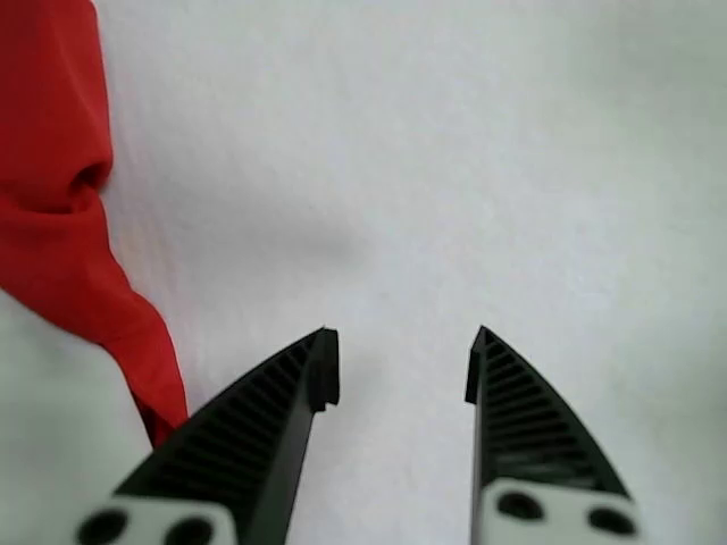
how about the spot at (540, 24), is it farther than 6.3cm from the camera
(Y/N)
Y
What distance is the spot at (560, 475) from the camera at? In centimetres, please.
Looks like 8.2cm.
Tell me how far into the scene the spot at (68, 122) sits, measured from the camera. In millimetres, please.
Roughly 133mm from the viewpoint.
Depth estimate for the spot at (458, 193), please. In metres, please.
Looks like 0.159m.
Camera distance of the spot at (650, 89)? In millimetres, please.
About 151mm from the camera.
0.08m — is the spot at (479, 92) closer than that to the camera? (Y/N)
N
